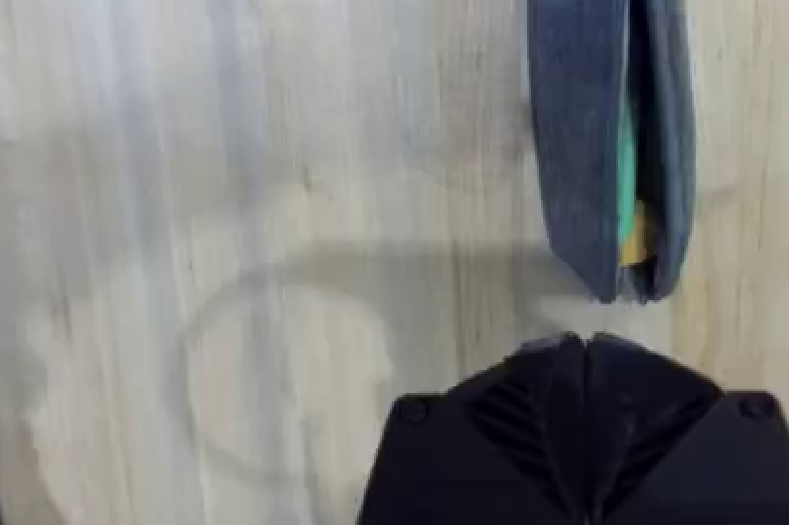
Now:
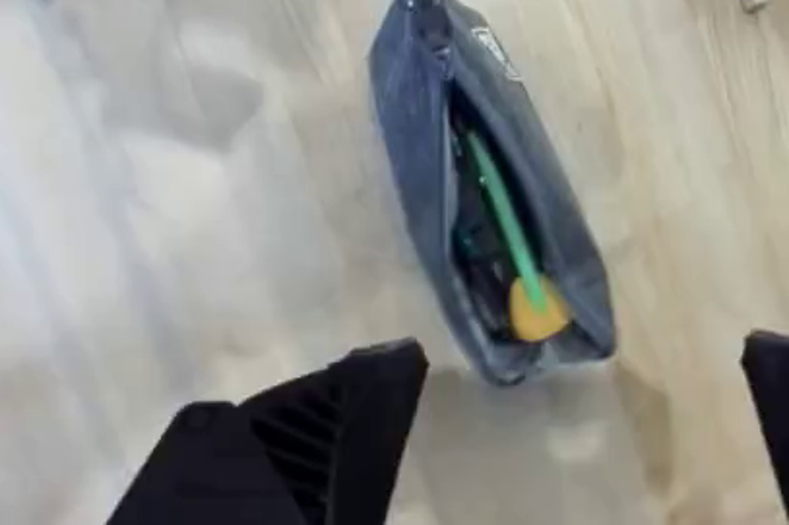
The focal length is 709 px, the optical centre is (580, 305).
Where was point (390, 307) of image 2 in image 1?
[476, 185]
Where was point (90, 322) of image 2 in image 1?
[164, 108]
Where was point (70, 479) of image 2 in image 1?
[107, 266]
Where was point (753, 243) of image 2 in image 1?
out of view
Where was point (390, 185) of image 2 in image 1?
[512, 56]
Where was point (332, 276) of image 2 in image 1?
[427, 135]
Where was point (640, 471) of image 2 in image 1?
hidden
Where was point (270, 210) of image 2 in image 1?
[382, 44]
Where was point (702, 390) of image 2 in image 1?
[751, 358]
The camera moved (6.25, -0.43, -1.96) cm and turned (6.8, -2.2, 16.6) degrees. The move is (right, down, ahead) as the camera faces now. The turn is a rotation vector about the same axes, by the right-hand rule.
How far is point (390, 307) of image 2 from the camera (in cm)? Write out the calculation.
Match in image 1: (476, 185)
Lens distortion: small
Corrected for the turn = (476, 185) rotated by (-6.8, 2.2, -16.6) degrees = (487, 300)
Shift in x = 487 - 390 = 97 px
Pixels from centre = 487 - 580 = -93 px
Depth = (focal length × move right - pixels from centre × move ahead) / shift = (709 × 6.25 - (-93) × (-1.96)) / 97 = (4431.25 - 182.28) / 97 = 4248.97 / 97 = 43.8 cm
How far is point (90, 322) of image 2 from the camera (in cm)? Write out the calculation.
Match in image 1: (164, 108)
Lens distortion: small
Corrected for the turn = (164, 108) rotated by (-6.8, 2.2, -16.6) degrees = (180, 315)
Shift in x = 180 - 90 = 90 px
Pixels from centre = 180 - 580 = -400 px
Depth = (focal length × move right - pixels from centre × move ahead) / shift = (709 × 6.25 - (-400) × (-1.96)) / 90 = (4431.25 - 784) / 90 = 3647.25 / 90 = 40.5 cm
